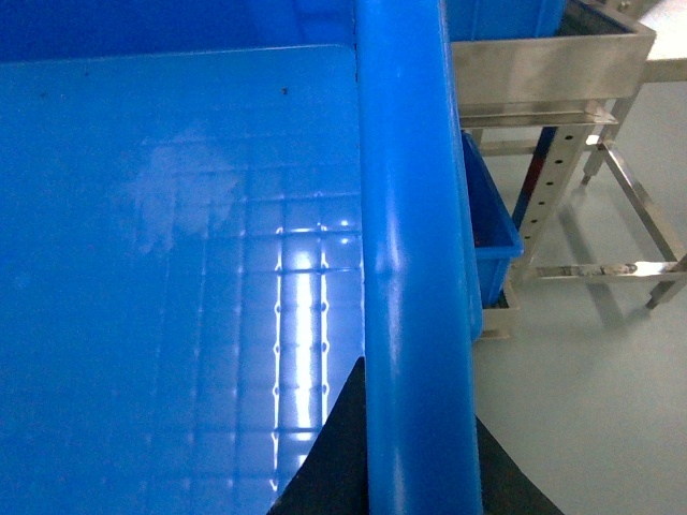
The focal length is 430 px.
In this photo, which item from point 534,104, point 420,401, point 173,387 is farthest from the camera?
point 534,104

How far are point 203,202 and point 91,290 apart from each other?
0.078 meters

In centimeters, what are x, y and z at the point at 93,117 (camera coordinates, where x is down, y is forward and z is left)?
(-9.6, 27.3, 16.4)

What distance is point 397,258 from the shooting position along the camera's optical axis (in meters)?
0.070

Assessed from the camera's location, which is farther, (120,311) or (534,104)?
(534,104)

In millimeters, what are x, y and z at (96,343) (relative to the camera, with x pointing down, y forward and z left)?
(42, 231, 138)

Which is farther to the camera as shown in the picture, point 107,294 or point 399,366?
point 107,294

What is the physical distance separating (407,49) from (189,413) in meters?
0.199

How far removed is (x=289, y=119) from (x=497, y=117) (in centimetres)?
42.3

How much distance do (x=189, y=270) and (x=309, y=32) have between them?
0.561 ft

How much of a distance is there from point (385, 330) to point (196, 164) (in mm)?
226

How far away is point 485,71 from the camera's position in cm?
52.8

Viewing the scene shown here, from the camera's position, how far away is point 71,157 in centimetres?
26.5

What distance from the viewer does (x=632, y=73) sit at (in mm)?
526

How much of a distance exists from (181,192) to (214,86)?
0.253 feet

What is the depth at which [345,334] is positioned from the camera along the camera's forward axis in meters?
0.223

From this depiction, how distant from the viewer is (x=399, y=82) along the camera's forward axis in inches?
3.08

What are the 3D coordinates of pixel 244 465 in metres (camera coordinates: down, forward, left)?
(0.095, 0.206, 0.051)

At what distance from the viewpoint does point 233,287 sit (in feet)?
0.771

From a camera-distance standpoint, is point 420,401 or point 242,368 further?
point 242,368

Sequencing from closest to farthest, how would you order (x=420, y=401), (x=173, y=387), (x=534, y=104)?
(x=420, y=401) → (x=173, y=387) → (x=534, y=104)

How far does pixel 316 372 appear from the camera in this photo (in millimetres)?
217

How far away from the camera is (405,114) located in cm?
7.7
